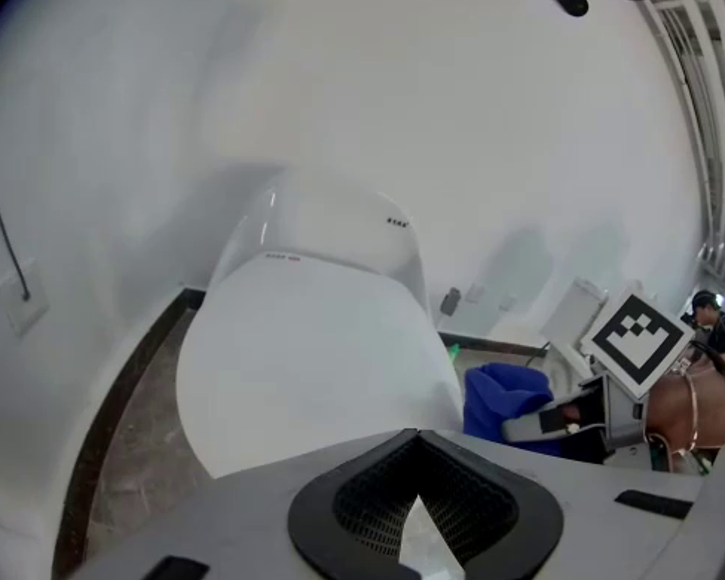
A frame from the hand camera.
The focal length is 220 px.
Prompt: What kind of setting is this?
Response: It's the corner of a room with plain white walls, dark baseboards and a grey floor.

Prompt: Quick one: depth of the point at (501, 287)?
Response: 40.2 inches

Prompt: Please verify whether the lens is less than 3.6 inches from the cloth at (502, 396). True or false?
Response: False

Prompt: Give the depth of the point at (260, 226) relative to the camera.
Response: 17.2 inches

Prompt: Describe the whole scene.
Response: A smooth, glossy white object with a rounded shape stands in the corner of a white-walled room, above the black gripper fingers at the bottom edge. To the right are a bunched-up blue item, a grey device and a square marker with a black-and-white pattern. Someone's arm reaches in at the right edge, and a person in a dark cap is partly visible behind it.

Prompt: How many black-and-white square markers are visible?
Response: Just one.

